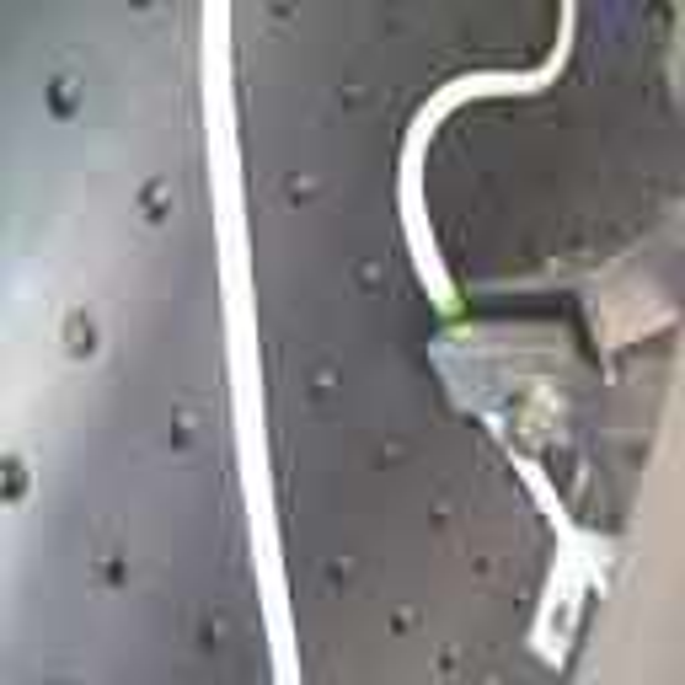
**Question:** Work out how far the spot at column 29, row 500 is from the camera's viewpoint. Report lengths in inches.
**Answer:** Around 3.7 in

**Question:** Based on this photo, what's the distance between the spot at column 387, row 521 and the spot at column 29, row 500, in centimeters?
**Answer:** Around 8.8 cm

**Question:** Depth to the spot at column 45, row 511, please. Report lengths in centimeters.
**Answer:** Around 9.5 cm

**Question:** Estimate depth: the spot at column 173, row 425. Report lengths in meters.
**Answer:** Around 0.117 m

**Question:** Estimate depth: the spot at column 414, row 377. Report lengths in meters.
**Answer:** Around 0.150 m

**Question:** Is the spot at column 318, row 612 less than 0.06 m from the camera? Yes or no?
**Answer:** No

